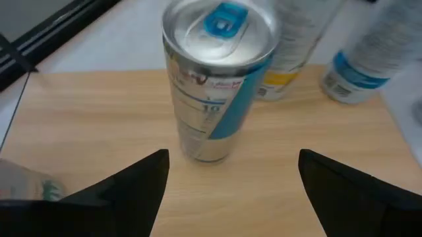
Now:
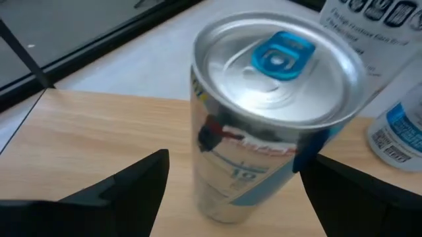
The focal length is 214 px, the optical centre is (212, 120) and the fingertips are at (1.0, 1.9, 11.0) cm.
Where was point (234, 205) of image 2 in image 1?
[213, 139]
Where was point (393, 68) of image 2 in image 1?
[324, 20]
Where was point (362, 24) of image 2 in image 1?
out of view
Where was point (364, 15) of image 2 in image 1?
out of view
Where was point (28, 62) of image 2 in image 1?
[5, 46]
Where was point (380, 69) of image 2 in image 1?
[314, 21]
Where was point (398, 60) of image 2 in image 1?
[326, 13]
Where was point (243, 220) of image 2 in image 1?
[227, 156]
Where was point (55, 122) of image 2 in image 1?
[49, 102]
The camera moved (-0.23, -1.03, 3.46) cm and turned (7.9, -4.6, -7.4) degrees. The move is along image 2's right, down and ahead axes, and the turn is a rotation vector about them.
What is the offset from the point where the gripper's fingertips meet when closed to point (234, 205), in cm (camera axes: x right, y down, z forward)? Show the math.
In image 1: (213, 139)
Lens distortion: small
With the camera's turn undone = (213, 139) rotated by (-7.9, 4.6, 7.4) degrees = (226, 170)
Shift in y = 170 - 205 = -35 px
Pixels from centre = 170 - 120 = 50 px
Depth = (focal length * move down - pixels from centre * move ahead) / shift = (214 * (-1.03) - 50 * 3.46) / (-35) = (-220.42 - 173) / (-35) = -393.42 / (-35) = 11.2 cm
Right of the camera = (x - centre x) * depth / focal length = (234 - 212) * 11.2 / 214 = 1.2 cm
Down from the camera = (y - centre y) * depth / focal length = (205 - 120) * 11.2 / 214 = 4.4 cm
Offset = (right, down, depth) - fingertips = (1.2, 4.4, 11.2) - (1.0, 1.9, 11.0) = (0.2, 2.5, 0.2) cm
Between the fingers? no
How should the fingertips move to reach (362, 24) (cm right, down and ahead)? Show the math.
In image 1: out of view, so can't triangulate
Depth by eye ≈ 10.2 cm
Right of the camera = (x - centre x) * depth / focal length = (362 - 212) * 10.2 / 214 = 7.1 cm
Down from the camera = (y - centre y) * depth / focal length = (24 - 120) * 10.2 / 214 = -4.6 cm
Offset = (right, down, depth) - fingertips = (7.1, -4.6, 10.2) - (1.0, 1.9, 11.0) = (6.1, -6.5, -0.8) cm
Between the fingers? no
